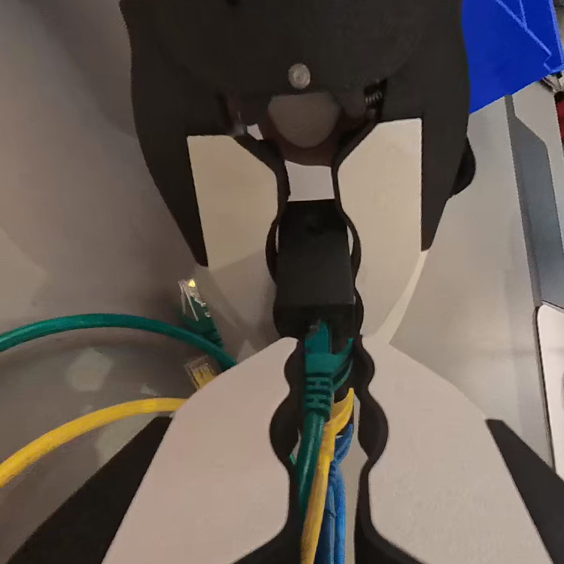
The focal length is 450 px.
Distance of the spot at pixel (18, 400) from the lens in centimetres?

approx. 19 cm

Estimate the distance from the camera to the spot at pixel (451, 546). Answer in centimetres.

approx. 6 cm

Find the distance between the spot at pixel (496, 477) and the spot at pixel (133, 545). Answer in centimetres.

approx. 6 cm

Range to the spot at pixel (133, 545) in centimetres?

approx. 6 cm

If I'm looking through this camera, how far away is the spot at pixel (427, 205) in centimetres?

approx. 15 cm

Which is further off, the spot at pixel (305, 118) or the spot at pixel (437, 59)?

the spot at pixel (305, 118)

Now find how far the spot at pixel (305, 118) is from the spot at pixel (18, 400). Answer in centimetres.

approx. 16 cm

